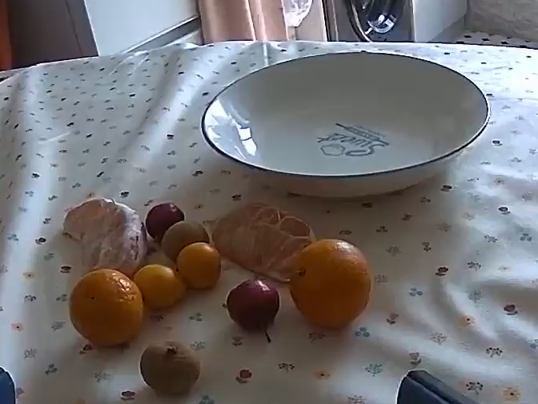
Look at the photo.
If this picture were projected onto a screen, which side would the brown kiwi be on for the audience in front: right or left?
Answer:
left
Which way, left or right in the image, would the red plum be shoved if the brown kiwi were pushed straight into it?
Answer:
right
